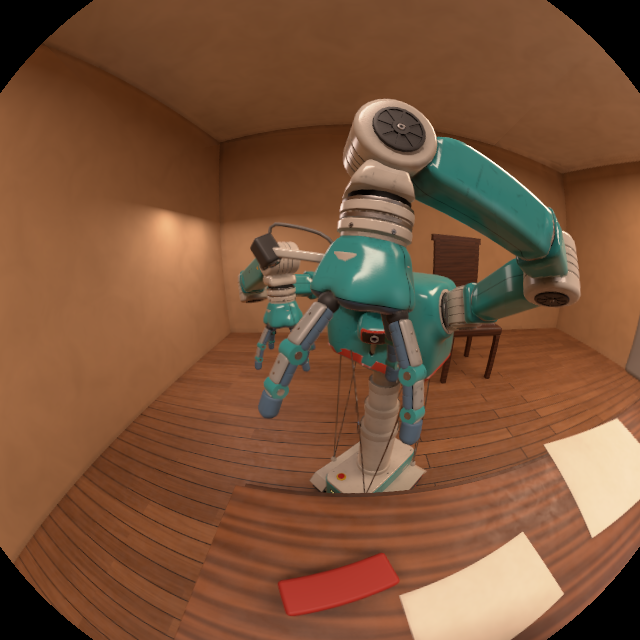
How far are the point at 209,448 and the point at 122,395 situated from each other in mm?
921

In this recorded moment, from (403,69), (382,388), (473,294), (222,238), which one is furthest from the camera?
(222,238)

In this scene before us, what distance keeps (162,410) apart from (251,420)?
0.89 m

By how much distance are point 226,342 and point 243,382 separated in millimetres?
1208

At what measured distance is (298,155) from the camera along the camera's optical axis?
2741 millimetres

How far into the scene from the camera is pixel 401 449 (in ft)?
3.55

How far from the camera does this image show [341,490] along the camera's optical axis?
87.3cm

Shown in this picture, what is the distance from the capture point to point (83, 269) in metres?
1.06

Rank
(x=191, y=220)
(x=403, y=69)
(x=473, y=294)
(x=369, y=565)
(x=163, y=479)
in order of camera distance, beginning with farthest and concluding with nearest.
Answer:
(x=191, y=220) → (x=403, y=69) → (x=163, y=479) → (x=473, y=294) → (x=369, y=565)

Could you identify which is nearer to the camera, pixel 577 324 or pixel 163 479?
pixel 163 479

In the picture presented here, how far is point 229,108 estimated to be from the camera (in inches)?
72.83

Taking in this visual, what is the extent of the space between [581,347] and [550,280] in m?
4.53

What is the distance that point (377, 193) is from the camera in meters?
0.14

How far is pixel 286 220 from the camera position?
3.05m

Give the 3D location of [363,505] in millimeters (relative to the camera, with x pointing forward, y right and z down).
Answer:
(376, 89, 381)

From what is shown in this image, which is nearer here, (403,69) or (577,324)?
(403,69)

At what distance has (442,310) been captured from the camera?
555 mm

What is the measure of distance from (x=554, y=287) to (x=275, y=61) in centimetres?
256.1

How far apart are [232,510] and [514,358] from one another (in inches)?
128.88

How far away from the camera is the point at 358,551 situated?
274 mm

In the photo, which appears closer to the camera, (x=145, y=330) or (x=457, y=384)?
(x=145, y=330)

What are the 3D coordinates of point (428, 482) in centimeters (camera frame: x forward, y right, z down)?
(104.7, 63.2, 94.6)

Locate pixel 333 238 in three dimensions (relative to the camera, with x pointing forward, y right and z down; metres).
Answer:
(3.077, 0.183, -1.107)
